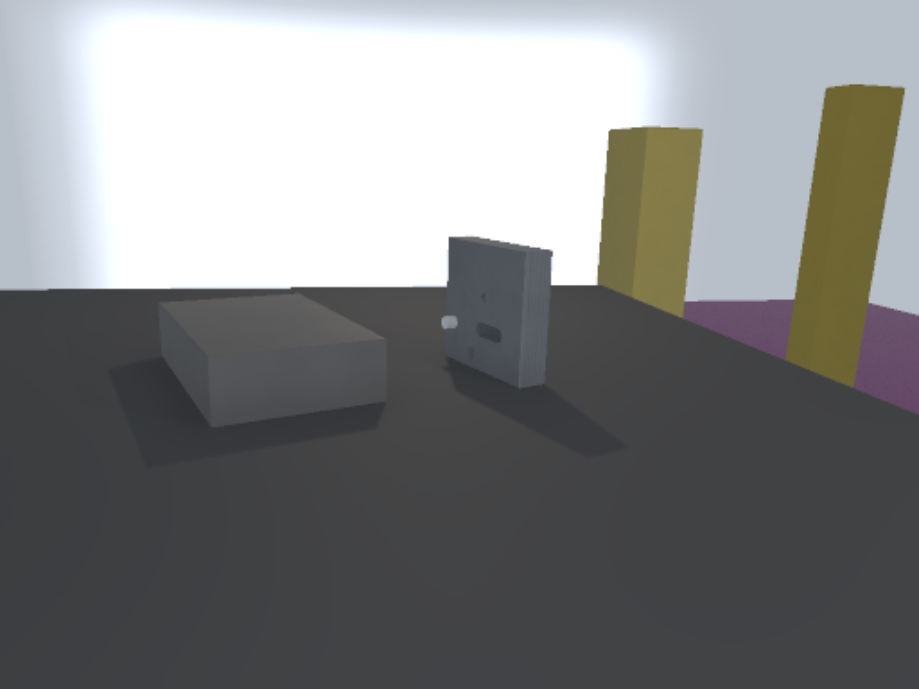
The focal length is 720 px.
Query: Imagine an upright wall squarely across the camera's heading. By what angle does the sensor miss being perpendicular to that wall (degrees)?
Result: 76
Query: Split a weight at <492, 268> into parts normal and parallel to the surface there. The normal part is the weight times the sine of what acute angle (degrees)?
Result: 0
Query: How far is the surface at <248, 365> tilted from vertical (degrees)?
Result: 0
